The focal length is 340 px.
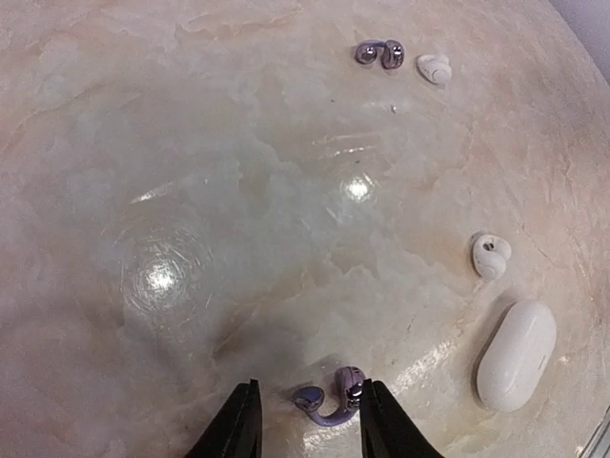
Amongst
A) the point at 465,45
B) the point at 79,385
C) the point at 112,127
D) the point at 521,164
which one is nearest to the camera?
the point at 79,385

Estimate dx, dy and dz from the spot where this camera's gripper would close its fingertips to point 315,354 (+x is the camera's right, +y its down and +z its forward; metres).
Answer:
(0.003, 0.001, 0.038)

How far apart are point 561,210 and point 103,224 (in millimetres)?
297

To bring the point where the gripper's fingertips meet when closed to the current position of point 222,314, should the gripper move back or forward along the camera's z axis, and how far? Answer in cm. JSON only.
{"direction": "forward", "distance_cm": 3.2}

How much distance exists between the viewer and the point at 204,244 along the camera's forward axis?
5.17 inches

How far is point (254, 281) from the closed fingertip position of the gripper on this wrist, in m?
0.054

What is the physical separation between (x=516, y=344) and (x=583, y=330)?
11.9cm

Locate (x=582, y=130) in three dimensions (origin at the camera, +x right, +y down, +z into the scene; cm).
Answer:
(30.1, -10.8, 26.8)

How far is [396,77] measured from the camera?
18.9 centimetres

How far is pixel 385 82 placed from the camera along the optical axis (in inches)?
7.27

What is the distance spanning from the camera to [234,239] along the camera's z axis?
5.33 inches

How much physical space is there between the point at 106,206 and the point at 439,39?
0.251 metres

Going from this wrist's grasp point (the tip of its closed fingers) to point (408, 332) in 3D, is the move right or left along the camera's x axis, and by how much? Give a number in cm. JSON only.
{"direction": "right", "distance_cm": 4.6}

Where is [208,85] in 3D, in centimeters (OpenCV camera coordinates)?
(-4.8, -7.1, 15.1)

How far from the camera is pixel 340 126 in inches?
6.53

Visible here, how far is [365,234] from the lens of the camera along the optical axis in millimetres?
153

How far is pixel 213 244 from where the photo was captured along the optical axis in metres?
0.132

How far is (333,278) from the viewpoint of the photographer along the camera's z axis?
143 mm

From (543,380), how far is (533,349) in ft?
0.187

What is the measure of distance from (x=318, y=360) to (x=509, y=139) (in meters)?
0.201

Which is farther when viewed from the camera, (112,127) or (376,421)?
(112,127)

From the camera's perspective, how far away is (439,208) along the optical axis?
0.559 feet

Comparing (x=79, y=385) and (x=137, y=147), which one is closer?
(x=79, y=385)

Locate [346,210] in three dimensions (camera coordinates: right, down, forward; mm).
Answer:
(18, -9, 154)

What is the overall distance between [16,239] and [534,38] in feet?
1.641

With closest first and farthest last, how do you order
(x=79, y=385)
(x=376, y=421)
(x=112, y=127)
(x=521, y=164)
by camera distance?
(x=376, y=421) < (x=79, y=385) < (x=112, y=127) < (x=521, y=164)

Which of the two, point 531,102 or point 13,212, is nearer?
point 13,212
